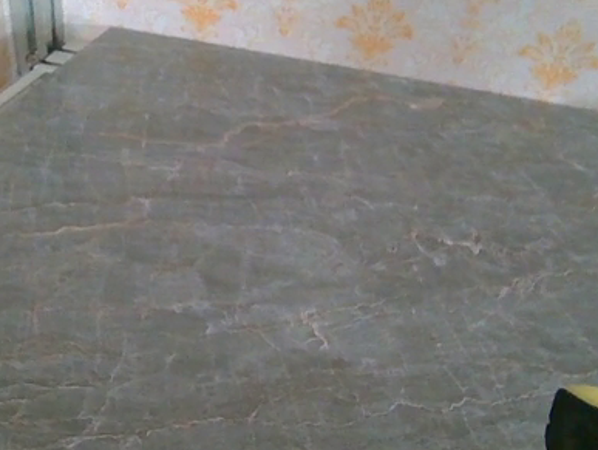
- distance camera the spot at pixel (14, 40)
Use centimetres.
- Around 49.4 centimetres.
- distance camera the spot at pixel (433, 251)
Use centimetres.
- Around 32.1 centimetres.
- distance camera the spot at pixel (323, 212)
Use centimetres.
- Around 33.6 centimetres.
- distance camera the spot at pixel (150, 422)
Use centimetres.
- Around 21.6 centimetres.
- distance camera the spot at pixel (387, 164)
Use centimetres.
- Around 38.7 centimetres.
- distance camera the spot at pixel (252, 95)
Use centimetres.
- Around 44.2 centimetres.
